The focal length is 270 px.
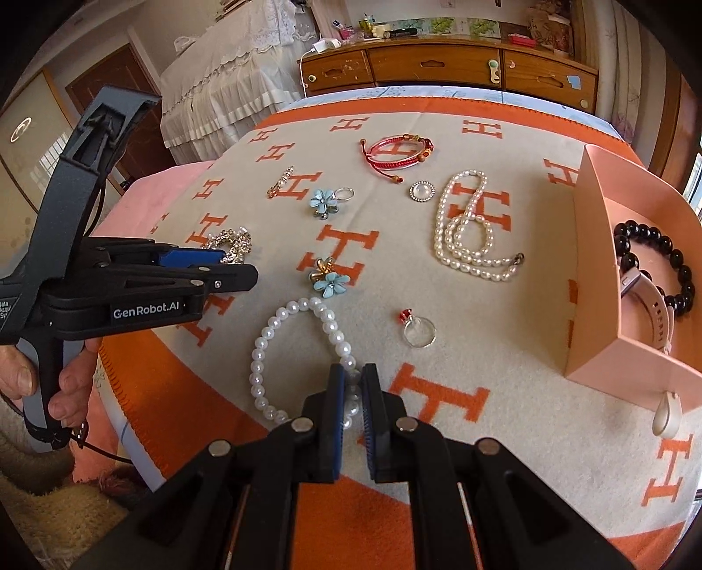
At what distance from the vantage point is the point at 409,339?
135 millimetres

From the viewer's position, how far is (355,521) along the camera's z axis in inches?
3.65

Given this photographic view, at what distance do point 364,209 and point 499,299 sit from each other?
119mm

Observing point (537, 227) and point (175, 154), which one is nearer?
point (537, 227)

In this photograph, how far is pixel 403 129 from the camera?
26.2 cm

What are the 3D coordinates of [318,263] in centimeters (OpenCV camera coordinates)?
(-2.1, -2.4, 16.3)

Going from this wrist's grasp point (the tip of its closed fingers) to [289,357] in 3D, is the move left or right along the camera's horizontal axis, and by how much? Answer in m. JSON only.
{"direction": "left", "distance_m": 0.037}

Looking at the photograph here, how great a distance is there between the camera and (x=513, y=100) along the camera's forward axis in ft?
0.897

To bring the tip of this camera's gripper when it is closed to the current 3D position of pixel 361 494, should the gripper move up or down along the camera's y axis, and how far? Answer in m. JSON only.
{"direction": "down", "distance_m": 0.051}

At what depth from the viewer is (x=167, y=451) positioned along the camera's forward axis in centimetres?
13.1

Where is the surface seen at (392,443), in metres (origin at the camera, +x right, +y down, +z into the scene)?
(0.012, 0.043, 0.074)

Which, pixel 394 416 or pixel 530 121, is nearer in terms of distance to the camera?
pixel 394 416

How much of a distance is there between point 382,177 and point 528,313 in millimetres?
162

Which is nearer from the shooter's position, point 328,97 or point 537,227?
point 537,227

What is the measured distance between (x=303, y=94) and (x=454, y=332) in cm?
138.7

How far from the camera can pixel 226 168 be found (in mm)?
342

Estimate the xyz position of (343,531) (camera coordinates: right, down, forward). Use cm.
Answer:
(-0.4, 10.7, 9.1)

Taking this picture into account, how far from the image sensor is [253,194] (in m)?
0.261

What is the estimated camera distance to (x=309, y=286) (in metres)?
0.170

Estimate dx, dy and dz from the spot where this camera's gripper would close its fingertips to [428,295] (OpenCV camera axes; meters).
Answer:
(0.041, -0.040, 0.015)

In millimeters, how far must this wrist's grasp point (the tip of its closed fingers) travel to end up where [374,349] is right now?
18

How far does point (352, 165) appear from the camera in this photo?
237 mm

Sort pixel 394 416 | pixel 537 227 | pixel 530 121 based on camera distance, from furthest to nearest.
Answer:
pixel 530 121 > pixel 537 227 > pixel 394 416

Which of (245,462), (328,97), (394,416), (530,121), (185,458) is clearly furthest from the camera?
(328,97)

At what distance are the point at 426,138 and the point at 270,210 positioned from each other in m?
0.178

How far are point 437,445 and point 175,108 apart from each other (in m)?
2.347

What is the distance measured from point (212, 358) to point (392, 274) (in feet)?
0.428
